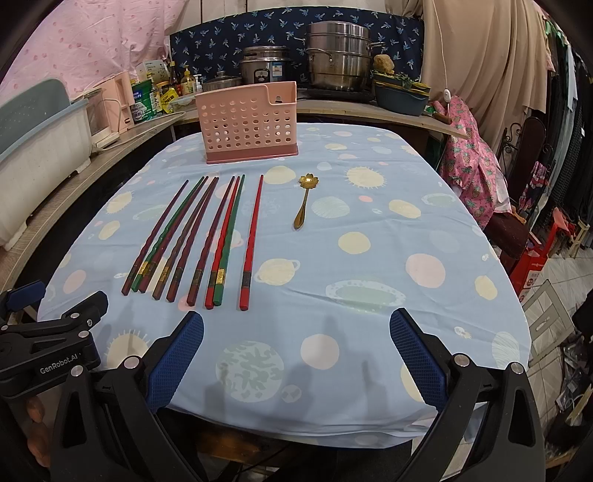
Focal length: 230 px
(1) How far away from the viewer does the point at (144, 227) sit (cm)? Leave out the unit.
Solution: 28.0
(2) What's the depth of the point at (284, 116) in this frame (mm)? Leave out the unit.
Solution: 364
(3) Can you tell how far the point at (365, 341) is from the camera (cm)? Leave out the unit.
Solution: 16.9
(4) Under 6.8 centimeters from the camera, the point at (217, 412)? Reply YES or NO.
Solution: NO
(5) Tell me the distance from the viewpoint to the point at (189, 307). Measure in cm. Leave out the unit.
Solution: 19.4
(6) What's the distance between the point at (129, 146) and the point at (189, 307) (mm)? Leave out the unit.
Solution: 511
